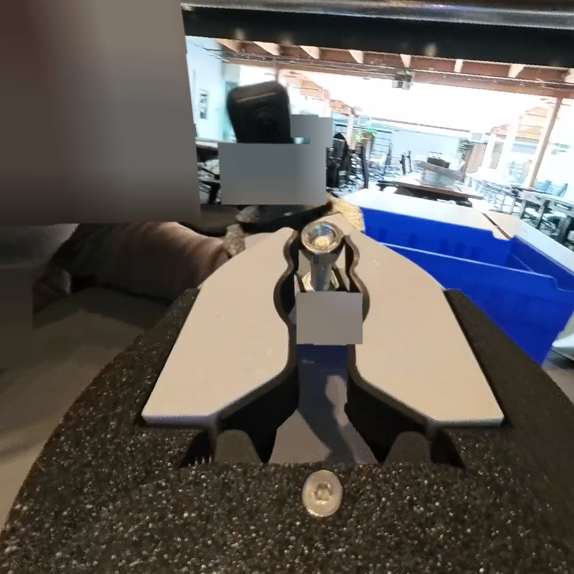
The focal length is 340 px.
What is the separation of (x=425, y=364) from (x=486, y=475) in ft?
0.07

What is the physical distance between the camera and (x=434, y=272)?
31.1 centimetres

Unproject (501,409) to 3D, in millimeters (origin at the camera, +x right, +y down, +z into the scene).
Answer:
(40, 23, 62)

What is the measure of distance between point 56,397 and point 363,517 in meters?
0.26

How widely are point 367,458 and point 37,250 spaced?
343mm

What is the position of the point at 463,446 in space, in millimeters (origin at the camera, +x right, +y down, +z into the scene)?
(30, 27, 57)

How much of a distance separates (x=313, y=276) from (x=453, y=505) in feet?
0.34

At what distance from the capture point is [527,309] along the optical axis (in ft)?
0.97

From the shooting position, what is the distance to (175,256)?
361 mm

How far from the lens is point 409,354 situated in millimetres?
74

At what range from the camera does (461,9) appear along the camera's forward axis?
140.57 inches

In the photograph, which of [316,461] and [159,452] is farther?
[316,461]

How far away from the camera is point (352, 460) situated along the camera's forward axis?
0.720ft

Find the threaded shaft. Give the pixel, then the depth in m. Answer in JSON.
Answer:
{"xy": [319, 272], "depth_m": 0.141}

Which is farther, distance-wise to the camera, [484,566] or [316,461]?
[316,461]

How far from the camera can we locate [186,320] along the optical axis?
88mm

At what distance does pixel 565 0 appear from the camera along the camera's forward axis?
10.474ft
